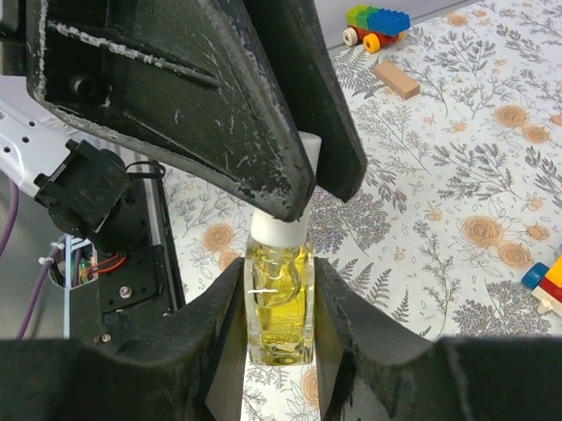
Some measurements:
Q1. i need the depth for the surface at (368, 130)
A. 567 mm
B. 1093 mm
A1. A.

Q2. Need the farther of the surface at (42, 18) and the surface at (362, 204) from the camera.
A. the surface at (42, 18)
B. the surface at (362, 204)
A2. B.

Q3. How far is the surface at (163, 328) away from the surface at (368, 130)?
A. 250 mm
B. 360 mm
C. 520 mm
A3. C.

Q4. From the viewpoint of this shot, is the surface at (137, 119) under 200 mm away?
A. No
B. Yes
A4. B.

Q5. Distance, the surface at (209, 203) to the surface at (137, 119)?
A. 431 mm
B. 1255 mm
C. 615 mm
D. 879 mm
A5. A.

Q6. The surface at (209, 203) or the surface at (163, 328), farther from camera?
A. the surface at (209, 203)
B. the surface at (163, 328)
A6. A.

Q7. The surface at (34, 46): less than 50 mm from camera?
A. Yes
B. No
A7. B.

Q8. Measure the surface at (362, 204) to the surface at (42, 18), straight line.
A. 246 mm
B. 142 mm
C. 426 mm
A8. C.

